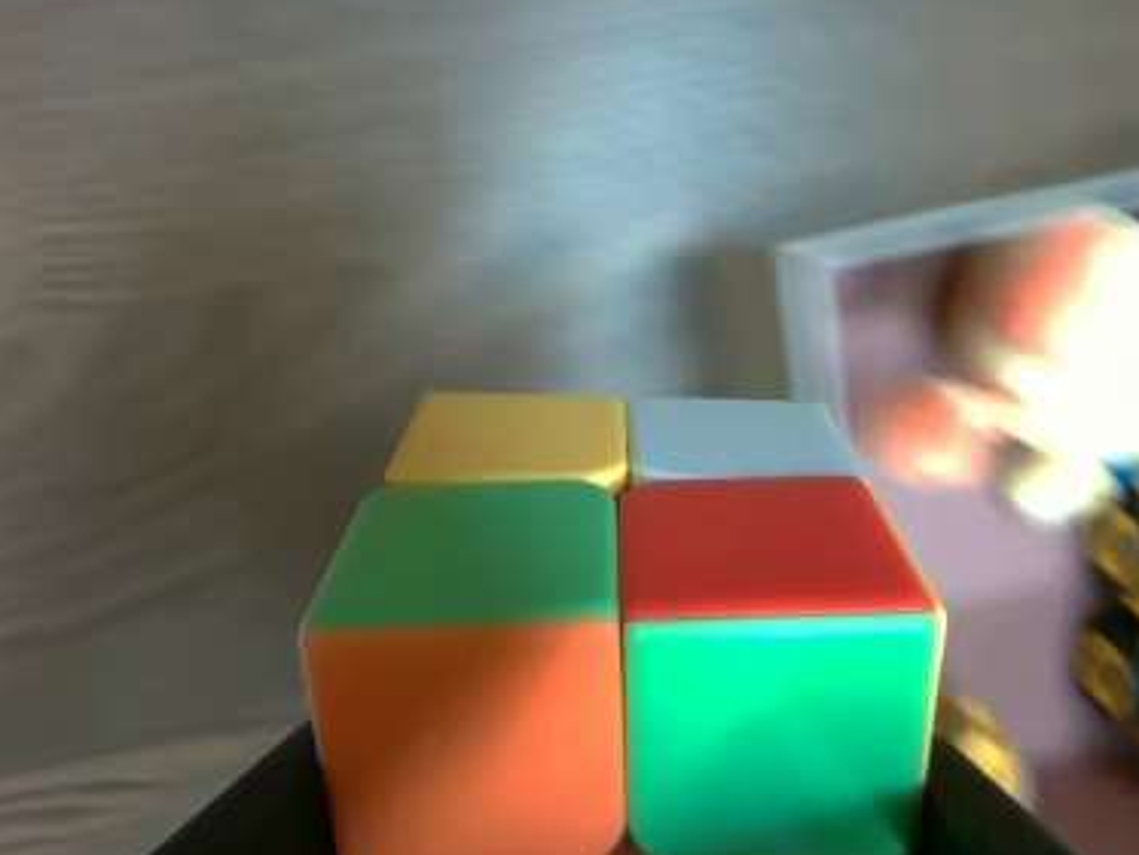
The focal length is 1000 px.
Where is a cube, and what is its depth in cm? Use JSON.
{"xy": [462, 630], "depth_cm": 7.3}
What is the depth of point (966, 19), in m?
0.282
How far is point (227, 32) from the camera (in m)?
0.253
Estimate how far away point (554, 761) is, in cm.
7.7
